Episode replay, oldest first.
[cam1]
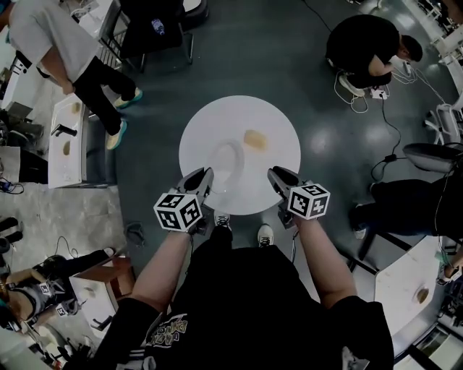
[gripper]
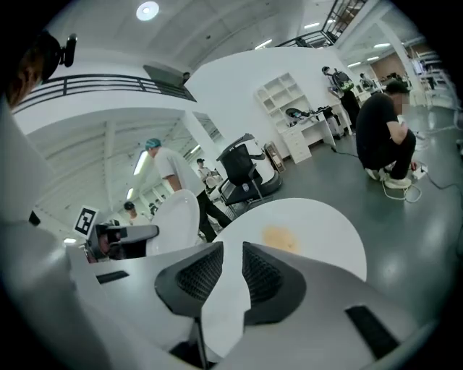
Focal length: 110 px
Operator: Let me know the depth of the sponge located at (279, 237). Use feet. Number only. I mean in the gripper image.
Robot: 0.8
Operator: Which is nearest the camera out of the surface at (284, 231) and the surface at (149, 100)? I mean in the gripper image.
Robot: surface at (284, 231)
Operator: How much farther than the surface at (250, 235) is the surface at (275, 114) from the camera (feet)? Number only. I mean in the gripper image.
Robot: 5.7
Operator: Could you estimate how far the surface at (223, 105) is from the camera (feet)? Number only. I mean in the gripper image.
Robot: 7.9
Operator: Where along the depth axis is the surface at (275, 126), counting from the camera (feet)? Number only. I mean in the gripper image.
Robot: 7.3
